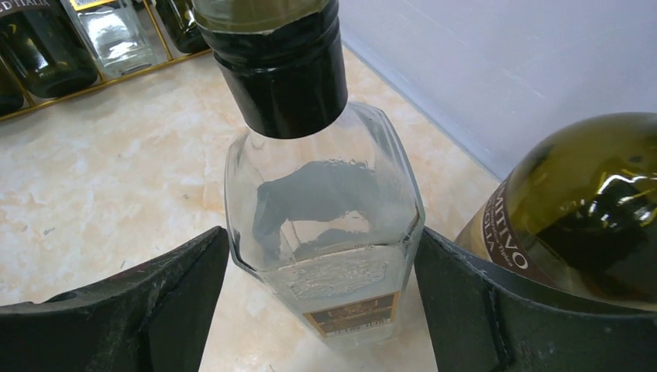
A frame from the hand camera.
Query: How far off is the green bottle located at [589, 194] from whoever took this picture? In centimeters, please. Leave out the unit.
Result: 11.0
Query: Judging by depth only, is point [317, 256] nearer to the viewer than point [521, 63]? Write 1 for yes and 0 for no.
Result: 1
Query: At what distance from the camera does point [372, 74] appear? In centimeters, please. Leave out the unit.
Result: 41.3
